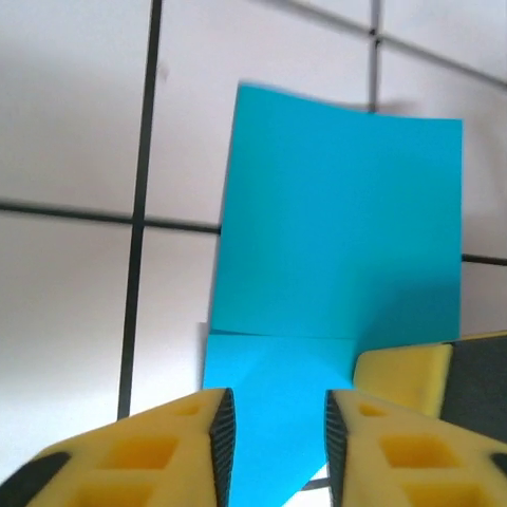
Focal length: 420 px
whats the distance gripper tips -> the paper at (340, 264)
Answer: 0.095 meters
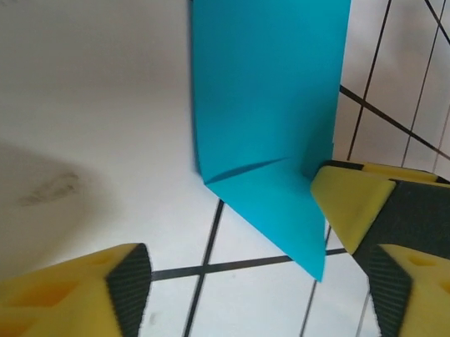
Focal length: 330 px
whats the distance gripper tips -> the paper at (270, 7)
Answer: 0.099 meters
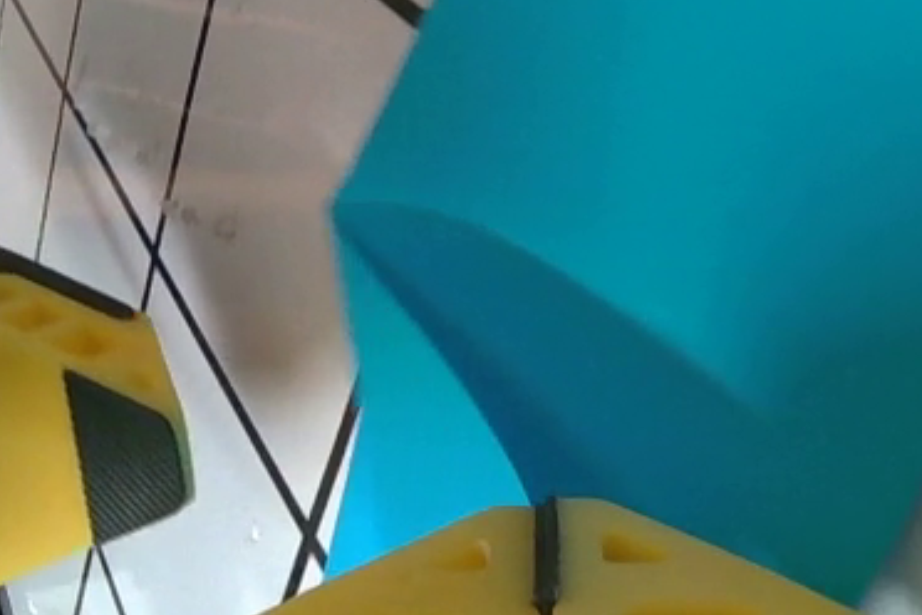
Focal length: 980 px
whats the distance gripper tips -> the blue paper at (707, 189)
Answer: 0.046 meters
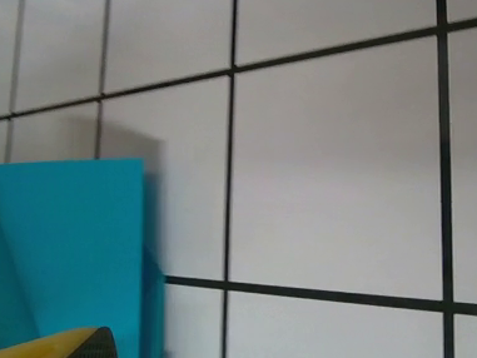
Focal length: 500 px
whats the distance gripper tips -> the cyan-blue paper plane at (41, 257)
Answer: 0.194 meters
